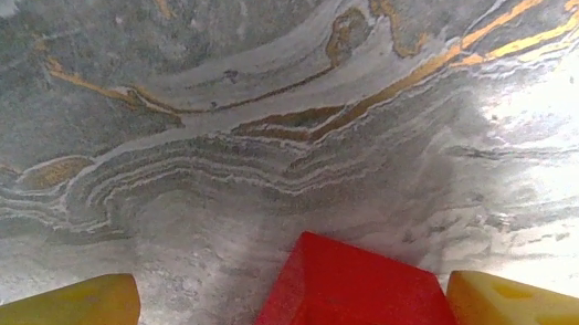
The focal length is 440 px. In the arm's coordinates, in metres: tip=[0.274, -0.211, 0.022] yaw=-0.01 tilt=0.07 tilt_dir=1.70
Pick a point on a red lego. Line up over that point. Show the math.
Red lego: pixel (356, 324)
Spot straight below the gripper: (289, 297)
Gap right in the picture ≈ 0.013 m
Gap up in the picture ≈ 0.003 m
Picture right, in the arm's axes = (cos(yaw), sin(yaw)) = (cos(-0.01), sin(-0.01)) = (1.000, -0.010)
Picture up, in the arm's axes = (-sin(yaw), cos(yaw)) = (0.010, 1.000)
Move = gap right × picture right + gap up × picture up = 0.013 × (1.000, -0.010) + 0.003 × (0.010, 1.000) = (0.013, 0.003) m
Goal = tip + move = (0.274, -0.211) + (0.013, 0.003) = (0.287, -0.208) m
Distance to move = √(0.013² + 0.003²) = 0.013 m
Lined up before the move (within 0.02 m)? 0.013 < 0.02, so yes
